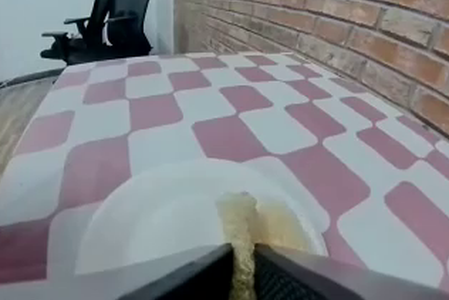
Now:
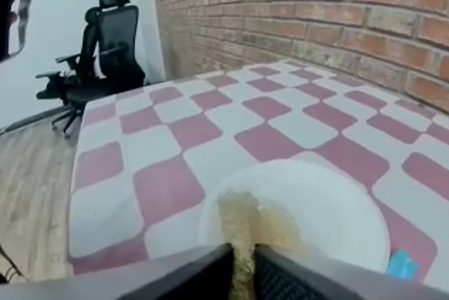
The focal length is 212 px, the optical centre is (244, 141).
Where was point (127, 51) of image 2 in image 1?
[135, 22]
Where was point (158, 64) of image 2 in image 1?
[168, 40]
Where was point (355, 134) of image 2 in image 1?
[338, 146]
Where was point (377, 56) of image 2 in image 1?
[385, 63]
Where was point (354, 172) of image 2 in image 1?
[321, 194]
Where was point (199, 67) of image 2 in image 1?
[205, 48]
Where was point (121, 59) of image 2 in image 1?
[128, 28]
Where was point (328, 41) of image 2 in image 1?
[335, 39]
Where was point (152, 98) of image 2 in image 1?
[129, 71]
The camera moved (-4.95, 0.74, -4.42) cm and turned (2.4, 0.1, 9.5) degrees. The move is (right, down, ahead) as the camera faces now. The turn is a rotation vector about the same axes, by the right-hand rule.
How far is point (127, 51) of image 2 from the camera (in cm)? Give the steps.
In image 1: (135, 22)
Lens distortion: too large to triangulate
Depth ≈ 152.8 cm
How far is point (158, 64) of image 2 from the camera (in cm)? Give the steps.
In image 1: (168, 40)
Lens distortion: too large to triangulate
Depth ≈ 259.4 cm
